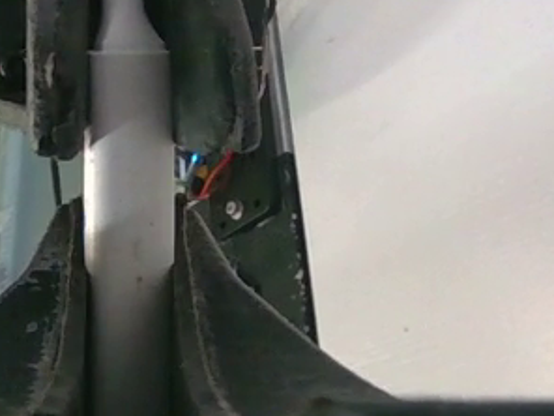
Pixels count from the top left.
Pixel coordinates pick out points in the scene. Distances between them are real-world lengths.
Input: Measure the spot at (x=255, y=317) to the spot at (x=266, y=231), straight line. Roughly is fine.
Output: 19 inches
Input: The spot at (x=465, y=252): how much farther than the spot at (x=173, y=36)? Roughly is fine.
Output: 14 inches
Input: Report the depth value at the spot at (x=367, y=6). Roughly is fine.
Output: 22 inches
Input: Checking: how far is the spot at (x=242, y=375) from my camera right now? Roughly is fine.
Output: 3 inches
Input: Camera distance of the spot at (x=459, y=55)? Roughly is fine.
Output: 19 inches
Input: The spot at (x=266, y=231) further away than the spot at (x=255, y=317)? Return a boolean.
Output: true
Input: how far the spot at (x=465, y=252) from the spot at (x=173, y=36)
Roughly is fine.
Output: 15 inches
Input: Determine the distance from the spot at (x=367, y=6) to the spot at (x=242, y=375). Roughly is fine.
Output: 20 inches
